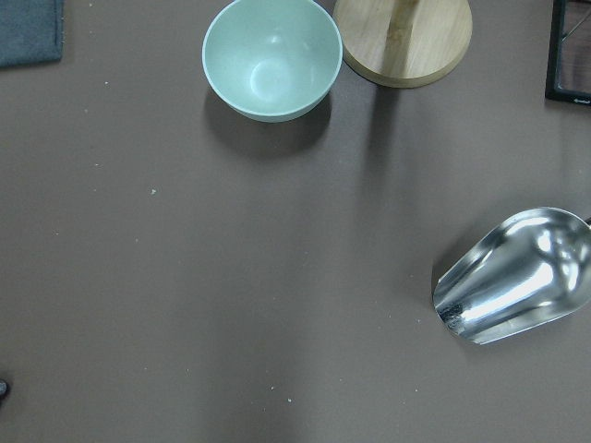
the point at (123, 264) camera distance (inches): 16.9
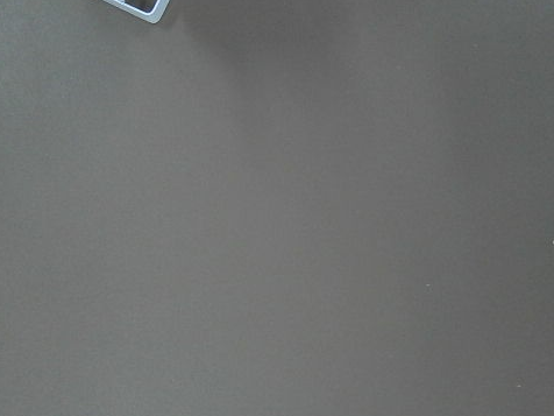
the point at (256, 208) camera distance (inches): 15.0
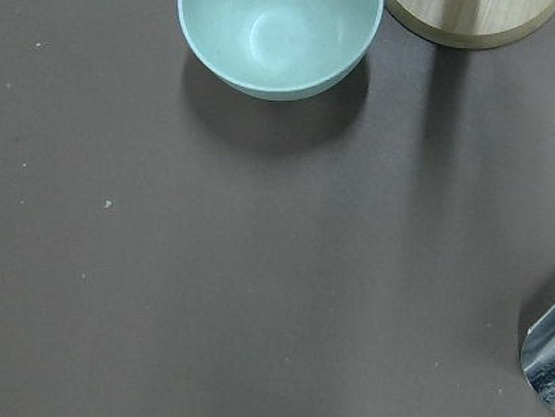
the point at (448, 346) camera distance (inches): 16.2
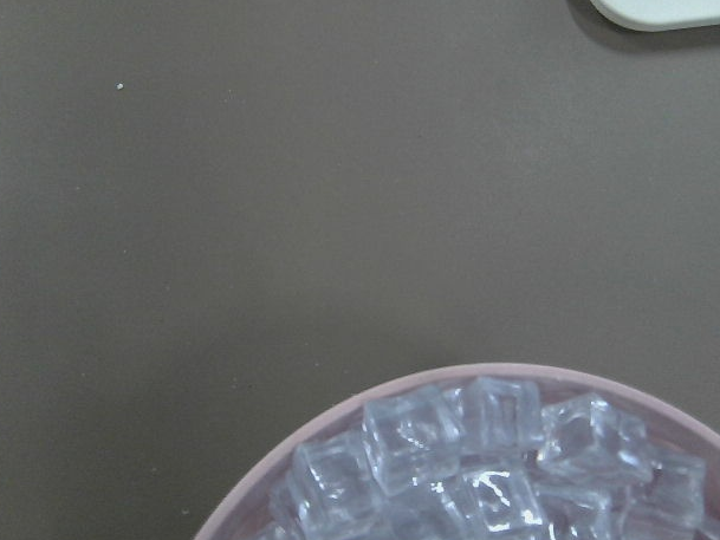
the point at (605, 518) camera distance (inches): 6.3
